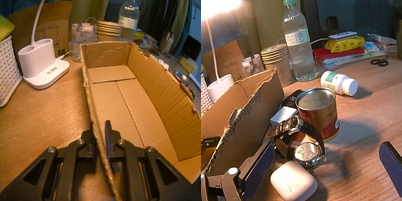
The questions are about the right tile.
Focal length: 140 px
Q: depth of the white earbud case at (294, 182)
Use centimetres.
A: 12.5cm
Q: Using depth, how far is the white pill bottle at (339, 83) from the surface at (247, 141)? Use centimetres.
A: 19.4cm
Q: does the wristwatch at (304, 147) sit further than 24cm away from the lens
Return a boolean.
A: false
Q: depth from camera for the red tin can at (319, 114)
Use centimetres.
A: 16.4cm
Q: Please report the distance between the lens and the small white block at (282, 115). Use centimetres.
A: 23.5cm
